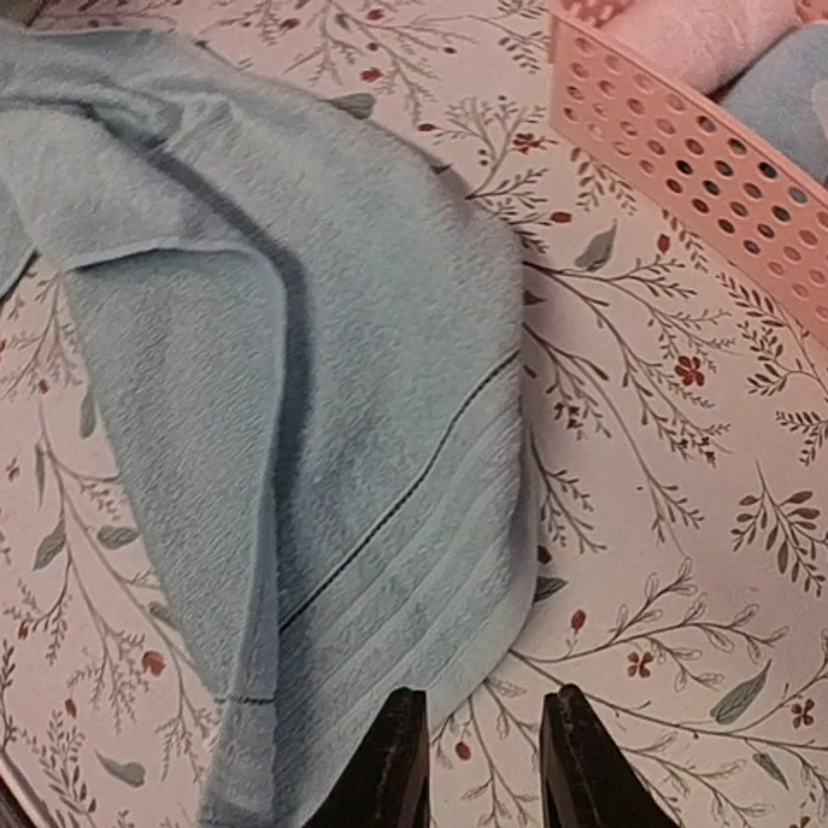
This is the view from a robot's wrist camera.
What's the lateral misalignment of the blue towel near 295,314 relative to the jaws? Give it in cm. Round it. left by 8 cm
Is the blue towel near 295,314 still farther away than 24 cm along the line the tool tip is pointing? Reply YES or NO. NO
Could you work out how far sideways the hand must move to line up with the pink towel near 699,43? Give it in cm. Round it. right by 10 cm
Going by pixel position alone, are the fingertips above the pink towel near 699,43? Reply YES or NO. NO
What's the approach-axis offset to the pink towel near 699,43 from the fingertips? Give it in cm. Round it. about 21 cm
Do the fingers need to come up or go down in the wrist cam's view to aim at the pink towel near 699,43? up
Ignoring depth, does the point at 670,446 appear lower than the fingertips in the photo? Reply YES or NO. NO
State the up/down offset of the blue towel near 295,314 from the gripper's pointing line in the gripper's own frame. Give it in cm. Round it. up by 2 cm
